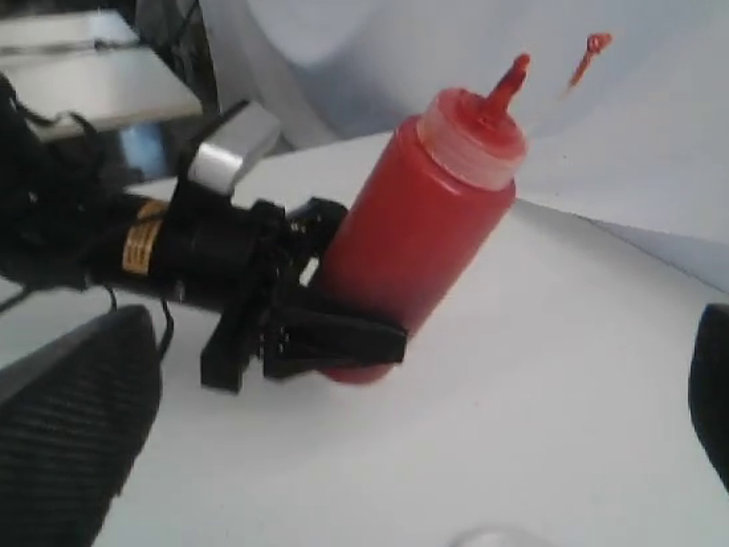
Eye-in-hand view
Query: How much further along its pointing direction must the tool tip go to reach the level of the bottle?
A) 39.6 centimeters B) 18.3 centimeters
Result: B
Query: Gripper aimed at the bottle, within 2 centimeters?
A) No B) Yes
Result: A
